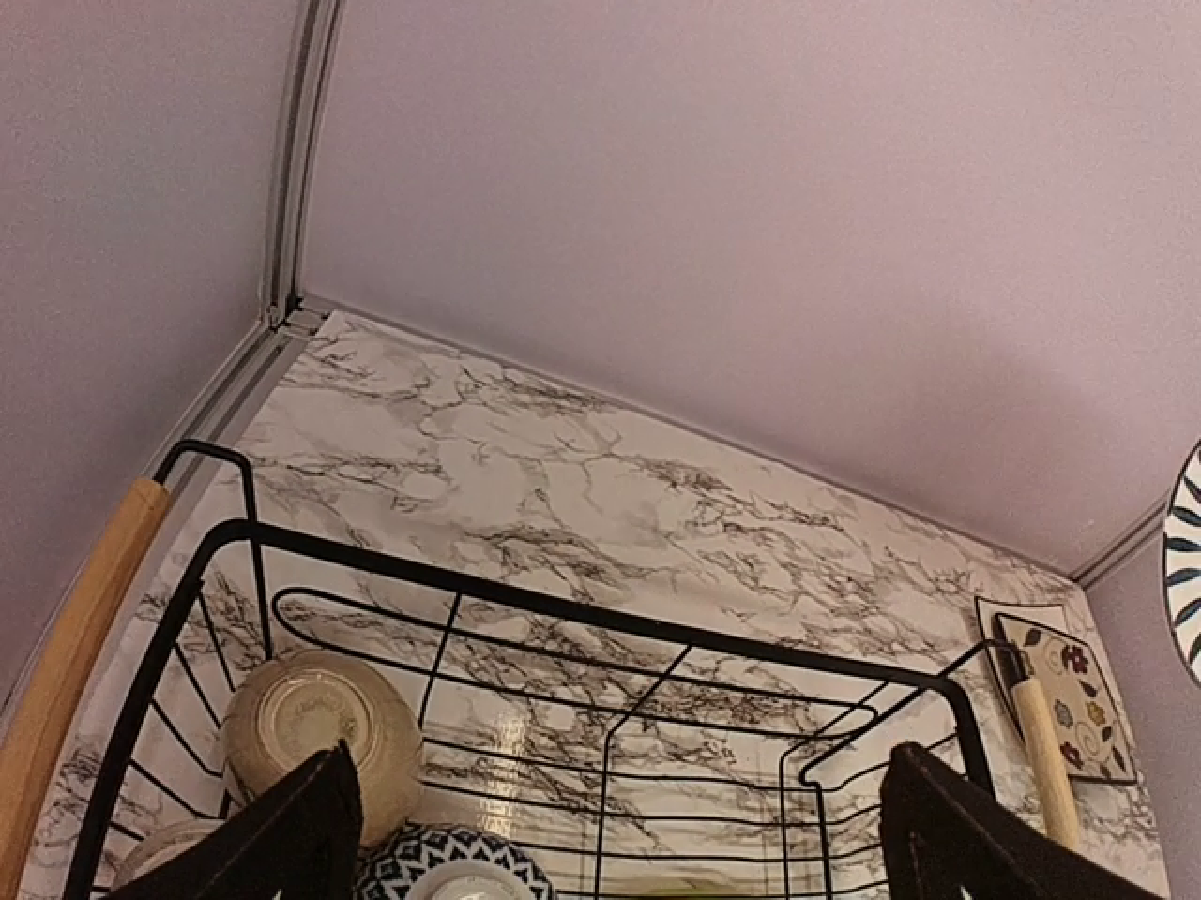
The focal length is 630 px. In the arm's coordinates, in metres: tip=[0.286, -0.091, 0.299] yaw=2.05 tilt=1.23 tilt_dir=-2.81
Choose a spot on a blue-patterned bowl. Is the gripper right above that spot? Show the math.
Blue-patterned bowl: pixel (426, 861)
Where the gripper would land: (418, 896)
Error right in the picture ≈ -0.005 m
Error up in the picture ≈ 0.014 m
Picture right, in the arm's axes = (cos(yaw), sin(yaw)) = (cos(2.05), sin(2.05)) = (-0.461, 0.887)
Picture up, in the arm's axes = (-sin(yaw), cos(yaw)) = (-0.887, -0.461)
Move = error right × picture right + error up × picture up = -0.005 × (-0.461, 0.887) + 0.014 × (-0.887, -0.461) = (-0.010, -0.011) m
Target = tip + move = (0.286, -0.091) + (-0.010, -0.011) = (0.276, -0.102) m
Length of the move = √((-0.010)² + (-0.011)²) = 0.015 m
Lined up (within 0.02 m)? 0.015 < 0.02, so yes
